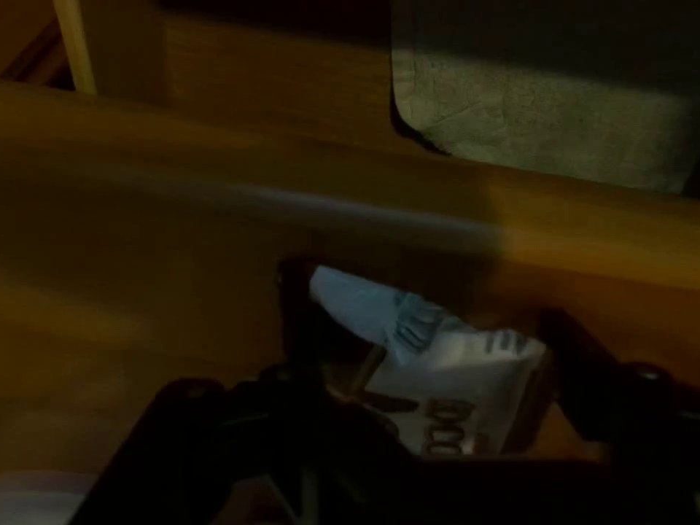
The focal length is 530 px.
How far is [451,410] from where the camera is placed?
0.520 ft

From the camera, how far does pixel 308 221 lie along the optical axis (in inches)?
5.71

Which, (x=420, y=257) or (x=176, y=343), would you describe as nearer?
(x=420, y=257)

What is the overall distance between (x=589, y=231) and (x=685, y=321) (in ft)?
0.16

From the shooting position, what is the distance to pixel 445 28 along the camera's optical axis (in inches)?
13.23

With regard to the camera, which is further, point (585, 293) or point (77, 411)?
point (77, 411)

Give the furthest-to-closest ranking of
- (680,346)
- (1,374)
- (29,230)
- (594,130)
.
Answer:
(594,130)
(1,374)
(680,346)
(29,230)

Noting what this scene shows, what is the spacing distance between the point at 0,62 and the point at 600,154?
36.9 centimetres

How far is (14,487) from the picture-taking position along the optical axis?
305 millimetres

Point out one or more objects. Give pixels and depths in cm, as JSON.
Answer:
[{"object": "pale flat sheet", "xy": [542, 124], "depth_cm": 37.3}]

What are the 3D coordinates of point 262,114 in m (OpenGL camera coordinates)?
(-0.064, 0.108, -0.389)

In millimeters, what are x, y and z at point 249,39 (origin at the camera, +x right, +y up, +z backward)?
(-67, 147, -353)

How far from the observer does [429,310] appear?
15.0cm

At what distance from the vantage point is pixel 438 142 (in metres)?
0.39

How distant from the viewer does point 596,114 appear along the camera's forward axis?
1.201 feet

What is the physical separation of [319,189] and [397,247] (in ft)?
0.09

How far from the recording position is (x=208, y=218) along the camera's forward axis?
145mm

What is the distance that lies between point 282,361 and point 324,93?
0.24 meters
